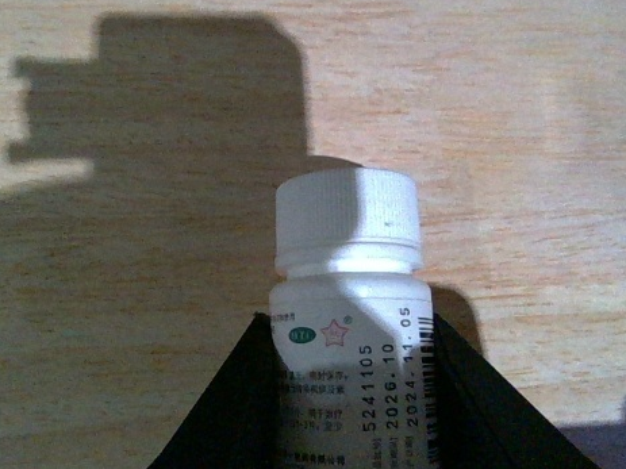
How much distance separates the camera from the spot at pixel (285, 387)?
8.6 cm

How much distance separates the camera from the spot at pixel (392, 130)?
12.6 cm

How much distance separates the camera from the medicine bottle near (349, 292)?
8.6 cm

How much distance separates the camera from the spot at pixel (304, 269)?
9.0 cm

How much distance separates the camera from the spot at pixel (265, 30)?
12.8 cm

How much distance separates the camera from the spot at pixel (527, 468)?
6.6 cm

